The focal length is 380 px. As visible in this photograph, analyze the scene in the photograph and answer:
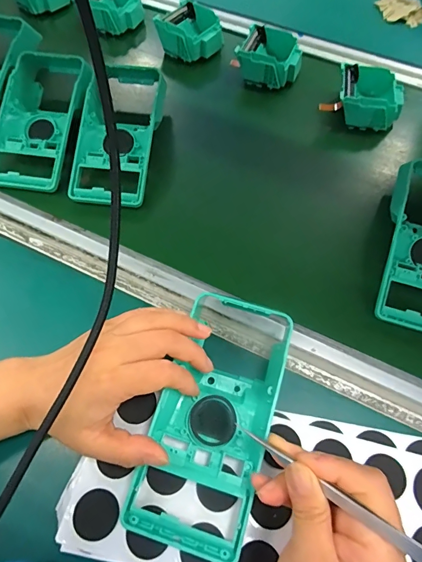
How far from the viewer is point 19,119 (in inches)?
17.80

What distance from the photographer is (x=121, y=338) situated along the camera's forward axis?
10.50 inches

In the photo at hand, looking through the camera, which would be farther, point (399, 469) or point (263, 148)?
point (263, 148)

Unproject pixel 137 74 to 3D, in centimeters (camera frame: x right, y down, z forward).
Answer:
(-8.9, -25.1, 46.3)

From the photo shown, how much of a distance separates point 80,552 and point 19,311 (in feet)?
0.682

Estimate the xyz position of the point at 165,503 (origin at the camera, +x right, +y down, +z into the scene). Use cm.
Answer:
(-3.1, 15.4, 26.4)

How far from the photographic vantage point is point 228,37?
1.854ft

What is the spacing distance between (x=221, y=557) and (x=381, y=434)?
142 millimetres

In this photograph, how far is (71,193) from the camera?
16.12 inches

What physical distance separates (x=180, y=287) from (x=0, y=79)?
1.159 feet

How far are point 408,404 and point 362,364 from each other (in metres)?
0.047

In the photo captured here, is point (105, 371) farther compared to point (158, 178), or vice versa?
point (158, 178)

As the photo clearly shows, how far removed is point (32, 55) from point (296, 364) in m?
0.461

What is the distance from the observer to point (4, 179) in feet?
1.380

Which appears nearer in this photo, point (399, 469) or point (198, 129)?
point (399, 469)

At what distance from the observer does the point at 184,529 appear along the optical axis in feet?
0.815

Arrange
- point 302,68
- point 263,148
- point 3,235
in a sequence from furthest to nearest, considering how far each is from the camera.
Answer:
point 302,68 > point 263,148 > point 3,235

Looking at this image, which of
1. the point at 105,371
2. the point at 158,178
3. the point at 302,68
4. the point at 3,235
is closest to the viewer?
the point at 105,371

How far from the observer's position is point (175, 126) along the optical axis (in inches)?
18.86

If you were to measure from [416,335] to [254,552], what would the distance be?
0.775ft

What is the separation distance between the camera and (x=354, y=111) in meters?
0.463

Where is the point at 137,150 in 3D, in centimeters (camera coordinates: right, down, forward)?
(-8.4, -14.9, 43.5)

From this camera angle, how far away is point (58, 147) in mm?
432
